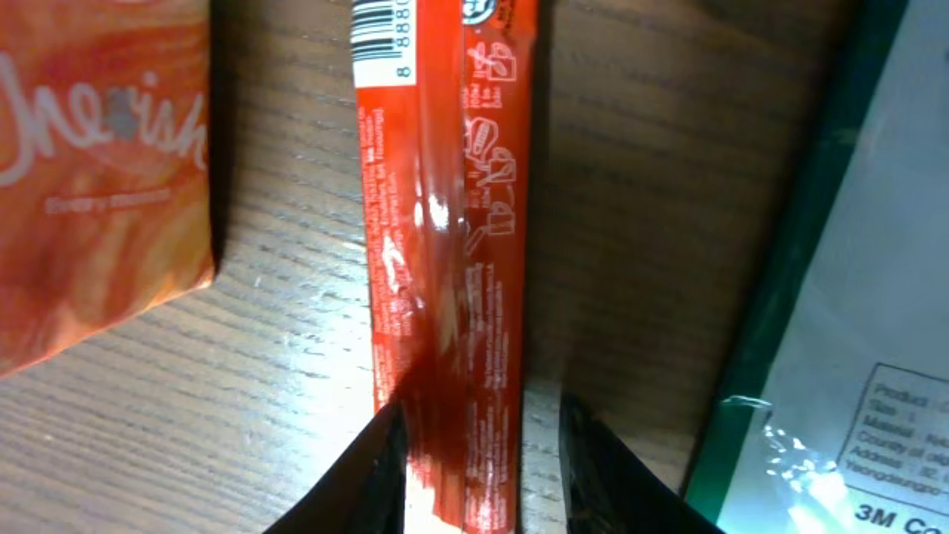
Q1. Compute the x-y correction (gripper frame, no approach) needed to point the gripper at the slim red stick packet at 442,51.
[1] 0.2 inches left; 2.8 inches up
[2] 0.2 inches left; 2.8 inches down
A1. [1]

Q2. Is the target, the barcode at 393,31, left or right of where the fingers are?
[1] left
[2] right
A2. [1]

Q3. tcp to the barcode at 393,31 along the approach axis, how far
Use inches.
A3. 0.6 inches

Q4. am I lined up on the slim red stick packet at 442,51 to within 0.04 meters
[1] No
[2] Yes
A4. [1]

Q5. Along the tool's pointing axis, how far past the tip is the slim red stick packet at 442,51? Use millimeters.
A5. 12 millimeters

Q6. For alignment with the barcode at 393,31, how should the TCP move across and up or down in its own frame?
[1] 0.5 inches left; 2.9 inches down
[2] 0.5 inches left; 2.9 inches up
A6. [2]

